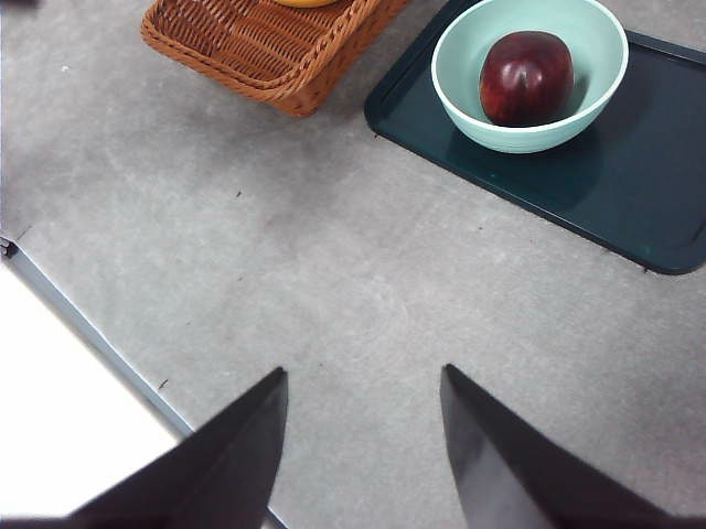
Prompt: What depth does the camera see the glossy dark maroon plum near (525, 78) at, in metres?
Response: 0.319 m.

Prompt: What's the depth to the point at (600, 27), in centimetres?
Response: 32.3 cm.

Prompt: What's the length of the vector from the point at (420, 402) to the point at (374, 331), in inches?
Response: 2.2 in.

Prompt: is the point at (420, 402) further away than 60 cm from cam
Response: No.

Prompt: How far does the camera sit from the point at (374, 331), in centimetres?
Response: 33.3 cm.

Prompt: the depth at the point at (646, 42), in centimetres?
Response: 36.7 cm.

